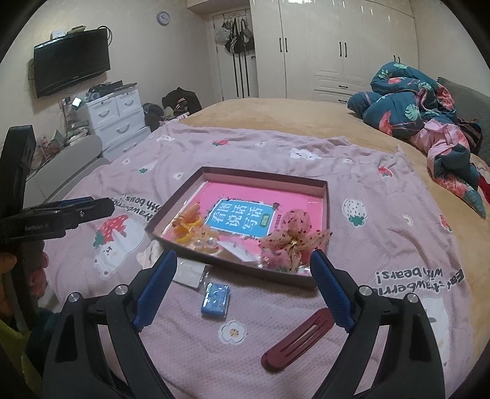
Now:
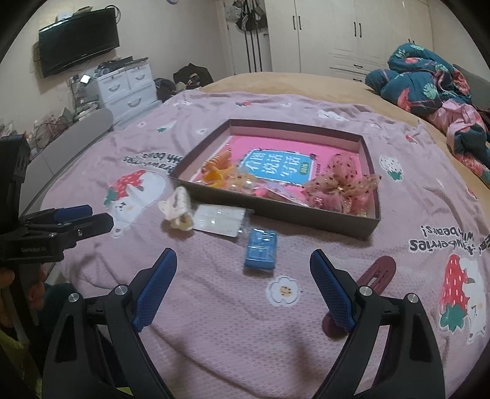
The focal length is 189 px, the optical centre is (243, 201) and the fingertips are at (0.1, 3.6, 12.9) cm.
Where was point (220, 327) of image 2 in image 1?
[183, 355]
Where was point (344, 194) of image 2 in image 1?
[296, 249]
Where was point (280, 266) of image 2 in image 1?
[232, 313]
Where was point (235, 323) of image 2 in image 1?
[194, 353]
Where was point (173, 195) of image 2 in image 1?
[149, 248]
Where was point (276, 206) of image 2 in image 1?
[230, 264]
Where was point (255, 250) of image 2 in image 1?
[209, 302]
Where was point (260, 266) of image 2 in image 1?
[213, 313]
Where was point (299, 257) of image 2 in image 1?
[248, 306]
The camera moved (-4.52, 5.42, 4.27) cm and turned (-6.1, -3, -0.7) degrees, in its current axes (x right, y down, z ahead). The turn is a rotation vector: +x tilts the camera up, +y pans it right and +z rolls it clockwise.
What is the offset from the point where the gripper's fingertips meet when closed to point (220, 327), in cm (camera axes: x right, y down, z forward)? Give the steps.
In image 1: (183, 355)
Lens distortion: too large to triangulate
Depth by eye ≈ 14.7 cm
Right of the camera ≈ -2.2 cm
Down from the camera ≈ 11.7 cm
Offset = (right, down, depth) - fingertips = (-2.2, 11.7, 14.7) - (0.1, 3.6, 12.9) = (-2.3, 8.1, 1.8) cm
Would closing now pinch that exact spot? no
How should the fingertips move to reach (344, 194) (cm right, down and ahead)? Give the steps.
In image 1: (296, 249)
Lens distortion: too large to triangulate
Depth by eye ≈ 23.1 cm
Right of the camera ≈ 13.9 cm
Down from the camera ≈ -1.0 cm
Offset = (right, down, depth) - fingertips = (13.9, -1.0, 23.1) - (0.1, 3.6, 12.9) = (13.8, -4.6, 10.2) cm
Would closing now pinch that exact spot? no
